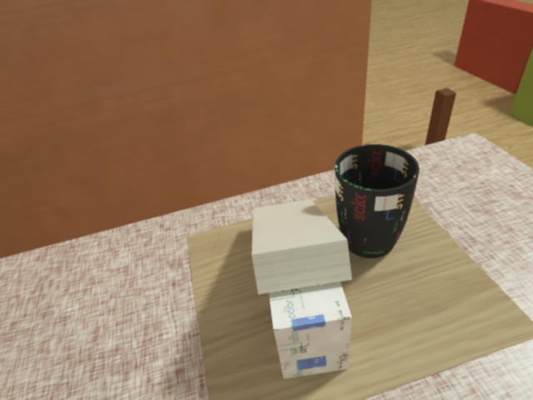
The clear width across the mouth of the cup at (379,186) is 6.9 centimetres.
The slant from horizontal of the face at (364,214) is 88°.
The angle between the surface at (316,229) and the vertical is 60°.
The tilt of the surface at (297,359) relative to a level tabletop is 90°.
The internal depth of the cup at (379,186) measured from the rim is 9.4 centimetres.
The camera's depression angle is 40°.
